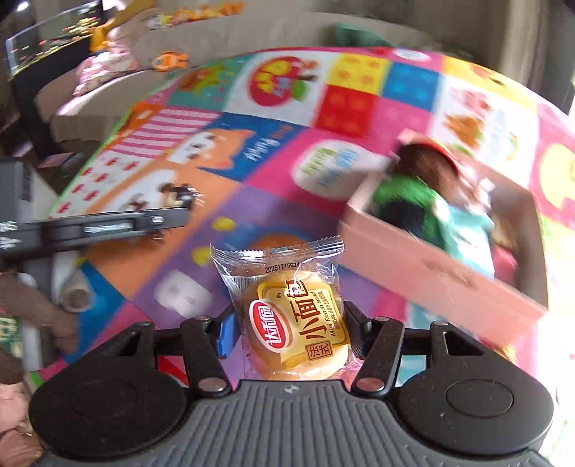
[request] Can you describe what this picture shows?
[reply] Black gripper fingers are around a clear packet with a yellow and red label, above a colorful patterned surface with an open box of items on it.
[request] Estimate depth: the spot at pixel (222, 346). No need to be exact.
[reply] Estimated at 0.10 m.
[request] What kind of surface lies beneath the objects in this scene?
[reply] It is a brightly multicolored surface with patches of color and printed pictures.
[request] delta depth the pink box seen at (446, 269) vs the wrapped mini bread seen at (296, 323)? No need to be exact.
[reply] 0.07 m more distance.
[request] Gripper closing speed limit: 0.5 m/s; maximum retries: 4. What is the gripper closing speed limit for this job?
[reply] 0.5 m/s
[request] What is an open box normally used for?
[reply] It is normally used to hold and store things together.
